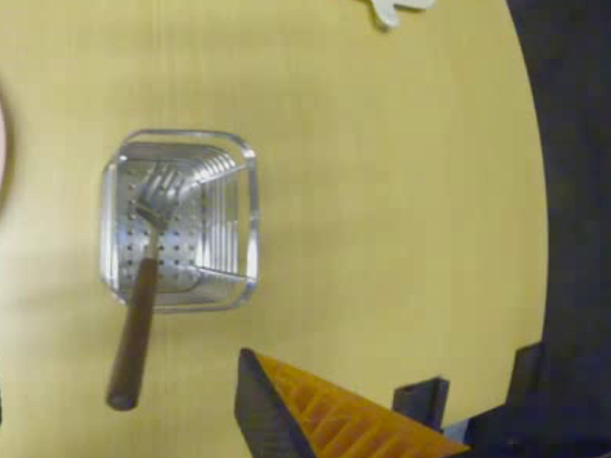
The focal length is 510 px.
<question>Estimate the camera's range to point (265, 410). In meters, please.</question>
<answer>0.124 m.</answer>
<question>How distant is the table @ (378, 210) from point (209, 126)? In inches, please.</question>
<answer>6.6 in.</answer>
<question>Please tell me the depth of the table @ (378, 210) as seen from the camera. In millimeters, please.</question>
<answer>439 mm.</answer>
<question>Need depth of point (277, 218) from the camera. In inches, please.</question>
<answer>15.4 in.</answer>
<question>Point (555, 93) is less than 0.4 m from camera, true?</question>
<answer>No.</answer>
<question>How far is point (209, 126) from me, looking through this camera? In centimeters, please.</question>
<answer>37.2 cm.</answer>
